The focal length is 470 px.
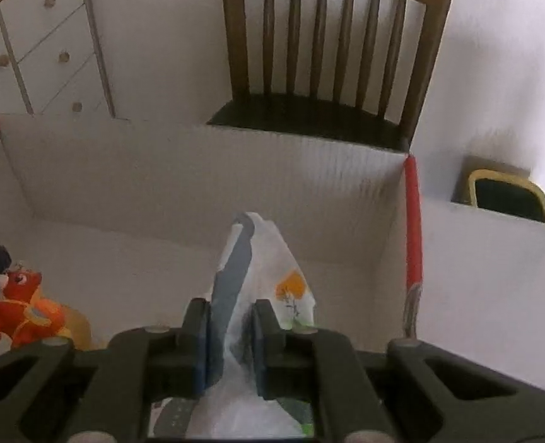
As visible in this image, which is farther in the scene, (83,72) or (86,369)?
(83,72)

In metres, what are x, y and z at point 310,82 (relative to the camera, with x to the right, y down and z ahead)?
(0.086, -0.306, 1.011)

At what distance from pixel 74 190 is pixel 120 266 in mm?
64

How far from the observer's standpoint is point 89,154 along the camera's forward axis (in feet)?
0.944

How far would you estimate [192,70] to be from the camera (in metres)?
1.067

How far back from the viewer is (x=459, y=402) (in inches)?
2.65

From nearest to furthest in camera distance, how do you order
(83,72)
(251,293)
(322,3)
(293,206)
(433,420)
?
(433,420)
(251,293)
(293,206)
(322,3)
(83,72)

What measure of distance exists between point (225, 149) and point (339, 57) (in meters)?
0.757

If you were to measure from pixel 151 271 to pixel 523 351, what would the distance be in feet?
0.886

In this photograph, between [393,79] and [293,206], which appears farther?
[393,79]

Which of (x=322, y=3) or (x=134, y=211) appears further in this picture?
(x=322, y=3)

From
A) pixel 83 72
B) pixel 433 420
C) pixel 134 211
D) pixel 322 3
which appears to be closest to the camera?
pixel 433 420

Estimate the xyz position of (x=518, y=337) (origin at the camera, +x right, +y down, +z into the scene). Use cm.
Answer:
(17.4, 8.3, 29.3)

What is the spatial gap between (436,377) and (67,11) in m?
1.039

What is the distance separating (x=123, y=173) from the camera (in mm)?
296

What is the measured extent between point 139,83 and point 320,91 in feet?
1.516

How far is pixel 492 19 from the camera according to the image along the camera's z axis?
835mm

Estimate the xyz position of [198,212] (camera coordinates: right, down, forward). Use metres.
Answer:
(-0.049, -0.006, 0.312)

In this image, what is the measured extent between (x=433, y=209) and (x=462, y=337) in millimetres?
115

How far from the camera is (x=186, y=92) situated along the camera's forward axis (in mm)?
1119

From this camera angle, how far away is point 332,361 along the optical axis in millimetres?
85

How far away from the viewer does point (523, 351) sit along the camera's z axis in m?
0.285

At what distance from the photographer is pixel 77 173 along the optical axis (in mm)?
301
